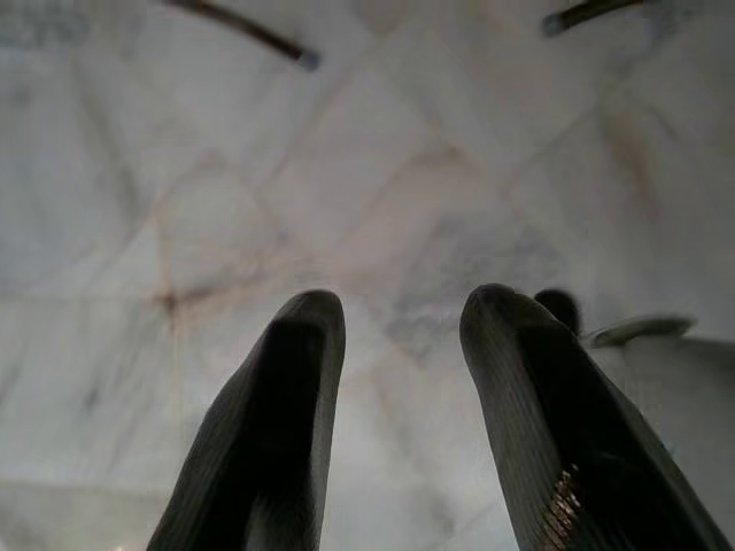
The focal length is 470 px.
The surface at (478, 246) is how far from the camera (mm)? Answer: 667 mm
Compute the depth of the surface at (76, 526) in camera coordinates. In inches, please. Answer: 32.6 in
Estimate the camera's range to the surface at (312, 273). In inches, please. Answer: 28.1 in
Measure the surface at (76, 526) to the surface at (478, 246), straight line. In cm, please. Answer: 85.0 cm
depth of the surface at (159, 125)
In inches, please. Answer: 32.5 in
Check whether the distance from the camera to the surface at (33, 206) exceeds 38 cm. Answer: yep
